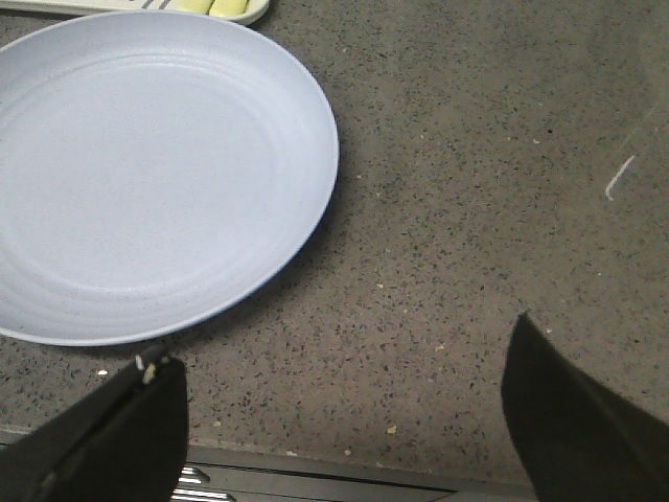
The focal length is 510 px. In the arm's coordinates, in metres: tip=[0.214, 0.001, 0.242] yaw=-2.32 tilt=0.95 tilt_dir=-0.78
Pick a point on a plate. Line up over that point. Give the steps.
Plate: pixel (158, 168)
Going straight down, the gripper lands at: (333, 479)
Gap right in the picture: about -0.101 m
Gap up in the picture: about 0.166 m
Picture right, in the arm's axes = (cos(yaw), sin(yaw)) = (cos(-2.32), sin(-2.32)) = (-0.681, -0.732)
Picture up, in the arm's axes = (-sin(yaw), cos(yaw)) = (0.732, -0.681)
Move = gap right * picture right + gap up * picture up = -0.101 * (-0.681, -0.732) + 0.166 * (0.732, -0.681) = (0.190, -0.039) m
New position = tip + move = (0.214, 0.001) + (0.190, -0.039) = (0.404, -0.038) m
Length of the move = sqrt(0.190^2 + (-0.039)^2) = 0.194 m
Lined up to begin with (within 0.02 m)? 0.194 >= 0.02, so no
